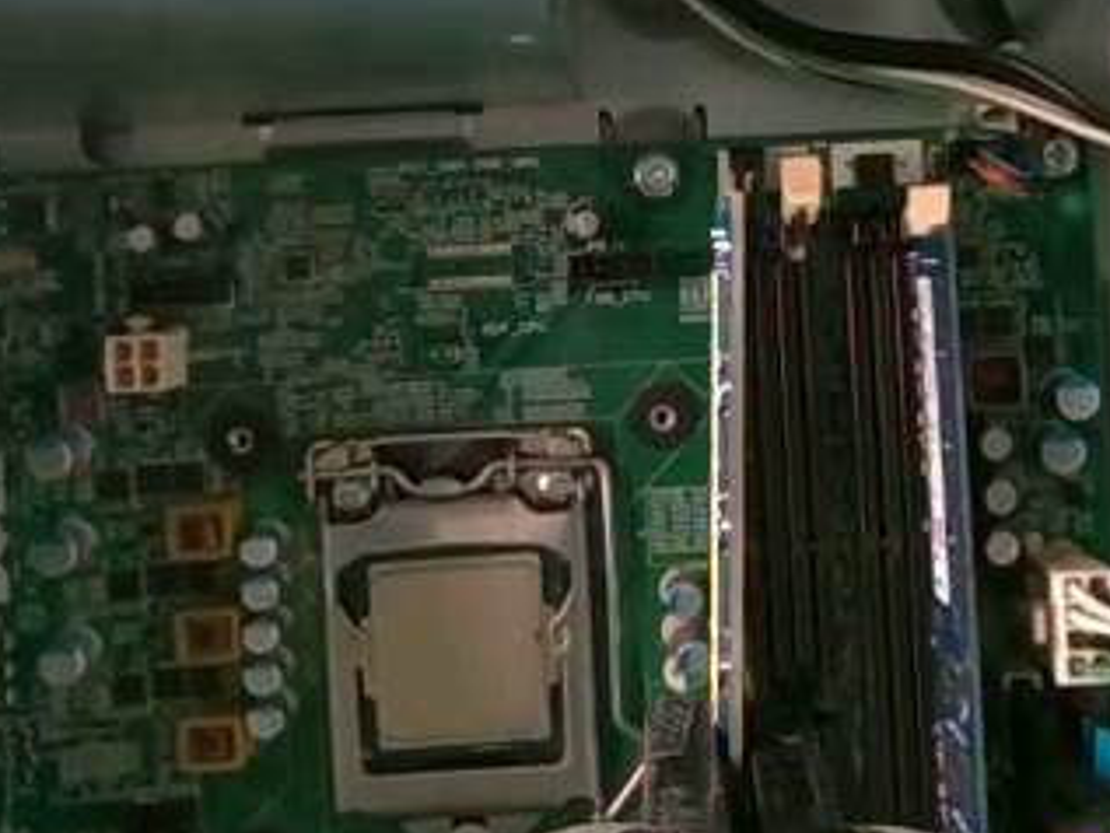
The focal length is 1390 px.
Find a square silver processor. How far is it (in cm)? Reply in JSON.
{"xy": [460, 666], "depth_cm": 24.1}
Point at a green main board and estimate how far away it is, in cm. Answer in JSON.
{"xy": [358, 292], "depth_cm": 25.0}
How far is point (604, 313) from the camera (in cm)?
25.1
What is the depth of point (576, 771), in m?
0.24
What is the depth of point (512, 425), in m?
0.25
